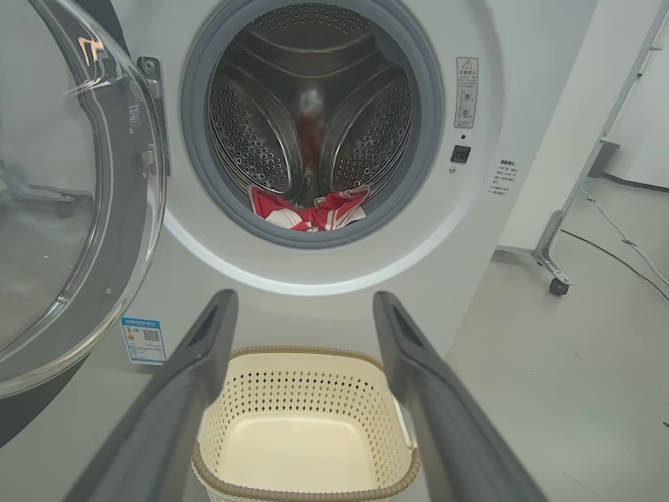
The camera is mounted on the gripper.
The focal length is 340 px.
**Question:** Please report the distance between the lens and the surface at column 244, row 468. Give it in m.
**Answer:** roughly 0.489 m

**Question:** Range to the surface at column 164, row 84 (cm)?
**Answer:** roughly 40.1 cm

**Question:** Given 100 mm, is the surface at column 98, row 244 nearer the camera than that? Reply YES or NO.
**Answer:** NO

